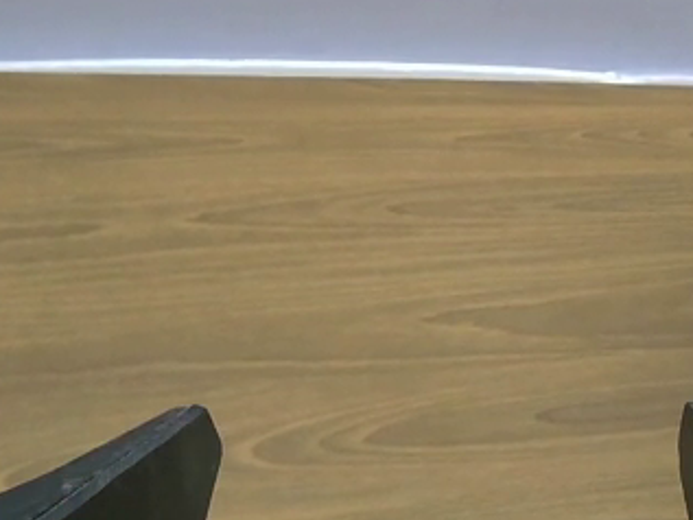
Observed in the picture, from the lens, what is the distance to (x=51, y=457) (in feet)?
1.405

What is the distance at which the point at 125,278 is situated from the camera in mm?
508

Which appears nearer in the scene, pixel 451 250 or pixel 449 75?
pixel 451 250

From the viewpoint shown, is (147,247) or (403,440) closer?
(403,440)

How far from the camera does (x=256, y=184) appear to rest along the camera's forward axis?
22.39 inches

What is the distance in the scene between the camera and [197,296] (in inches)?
19.75

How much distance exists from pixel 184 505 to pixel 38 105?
0.515 meters

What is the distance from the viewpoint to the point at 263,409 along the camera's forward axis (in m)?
0.453

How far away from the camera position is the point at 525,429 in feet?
1.484

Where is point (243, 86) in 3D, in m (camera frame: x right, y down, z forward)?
(-0.070, -0.122, 0.637)

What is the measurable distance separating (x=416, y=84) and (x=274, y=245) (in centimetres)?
20.2

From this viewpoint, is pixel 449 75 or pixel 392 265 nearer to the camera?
pixel 392 265

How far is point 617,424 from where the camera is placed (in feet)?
1.501

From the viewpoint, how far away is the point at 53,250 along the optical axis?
51.9 centimetres

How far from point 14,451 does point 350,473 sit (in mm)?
160

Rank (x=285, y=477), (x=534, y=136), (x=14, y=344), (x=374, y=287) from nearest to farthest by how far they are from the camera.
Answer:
(x=285, y=477)
(x=14, y=344)
(x=374, y=287)
(x=534, y=136)

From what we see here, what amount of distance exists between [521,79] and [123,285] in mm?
352

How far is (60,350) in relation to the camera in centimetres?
47.1

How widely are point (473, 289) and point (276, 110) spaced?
202 millimetres

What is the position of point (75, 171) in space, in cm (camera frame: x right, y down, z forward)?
(-16.5, -5.3, 56.5)

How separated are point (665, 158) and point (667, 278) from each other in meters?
0.128

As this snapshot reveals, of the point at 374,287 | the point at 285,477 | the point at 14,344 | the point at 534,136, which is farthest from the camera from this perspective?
the point at 534,136

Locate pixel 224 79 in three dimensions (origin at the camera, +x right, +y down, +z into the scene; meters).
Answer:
(-0.084, -0.127, 0.641)
